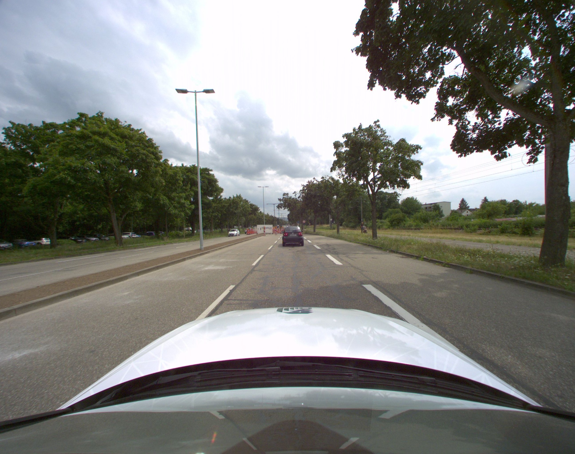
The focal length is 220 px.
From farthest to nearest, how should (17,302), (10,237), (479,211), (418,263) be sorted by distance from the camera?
(479,211), (10,237), (418,263), (17,302)

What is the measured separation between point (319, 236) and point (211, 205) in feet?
70.0

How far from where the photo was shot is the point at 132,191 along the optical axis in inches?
959

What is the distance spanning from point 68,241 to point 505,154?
5401 centimetres

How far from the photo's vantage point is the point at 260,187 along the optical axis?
47159 mm

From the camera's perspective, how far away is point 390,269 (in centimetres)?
751

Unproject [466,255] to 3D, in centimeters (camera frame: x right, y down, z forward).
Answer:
(683, 114, 839)

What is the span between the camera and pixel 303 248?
1475 cm

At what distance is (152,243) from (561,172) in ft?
100

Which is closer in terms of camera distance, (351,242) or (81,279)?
(81,279)

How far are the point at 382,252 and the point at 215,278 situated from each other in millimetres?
9209

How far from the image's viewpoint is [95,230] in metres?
48.6

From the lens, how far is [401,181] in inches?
568

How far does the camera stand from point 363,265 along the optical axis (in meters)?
8.25

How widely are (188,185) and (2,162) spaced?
22904 millimetres

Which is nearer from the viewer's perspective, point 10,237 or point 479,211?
point 10,237

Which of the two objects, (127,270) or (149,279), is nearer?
(149,279)

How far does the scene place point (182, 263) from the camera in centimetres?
932

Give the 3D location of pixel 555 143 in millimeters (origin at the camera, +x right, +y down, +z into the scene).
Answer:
(6879, -2126, 5616)

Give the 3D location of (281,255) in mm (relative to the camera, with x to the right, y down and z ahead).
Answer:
(-555, 1556, 11451)

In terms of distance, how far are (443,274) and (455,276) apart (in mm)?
280

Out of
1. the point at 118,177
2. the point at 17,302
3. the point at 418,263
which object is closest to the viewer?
the point at 17,302

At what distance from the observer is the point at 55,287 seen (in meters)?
5.29
